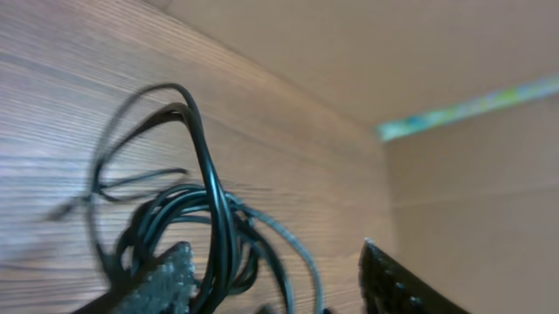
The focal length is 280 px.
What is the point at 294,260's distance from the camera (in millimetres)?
531

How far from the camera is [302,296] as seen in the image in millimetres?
524

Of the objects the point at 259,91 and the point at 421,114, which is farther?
the point at 421,114

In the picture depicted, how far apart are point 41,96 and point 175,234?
0.733 ft

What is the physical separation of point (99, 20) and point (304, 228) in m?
0.477

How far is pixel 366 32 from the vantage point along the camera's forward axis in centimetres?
50.5

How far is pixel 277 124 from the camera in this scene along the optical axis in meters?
0.584

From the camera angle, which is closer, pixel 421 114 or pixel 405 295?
pixel 405 295

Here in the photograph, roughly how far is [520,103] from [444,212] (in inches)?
12.96

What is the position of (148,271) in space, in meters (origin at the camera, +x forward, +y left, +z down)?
(0.070, 0.033, 0.029)

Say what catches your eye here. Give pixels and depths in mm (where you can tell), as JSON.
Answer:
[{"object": "cardboard wall", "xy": [419, 60], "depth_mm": 578}, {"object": "cables", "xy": [209, 208]}]

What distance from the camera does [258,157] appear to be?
1.725 ft

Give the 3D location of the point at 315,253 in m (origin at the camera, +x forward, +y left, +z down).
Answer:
(0.575, -0.072, 0.195)

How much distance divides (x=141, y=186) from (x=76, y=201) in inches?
2.83

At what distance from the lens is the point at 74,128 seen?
330 millimetres

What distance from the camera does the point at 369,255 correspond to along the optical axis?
0.089m

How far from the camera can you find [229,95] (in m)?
0.510
